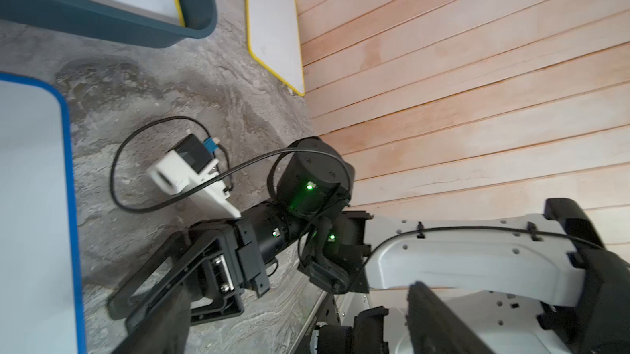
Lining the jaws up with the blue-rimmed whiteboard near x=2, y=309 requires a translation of 19 centimetres left and 8 centimetres down.
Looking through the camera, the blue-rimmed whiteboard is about 17 centimetres away.
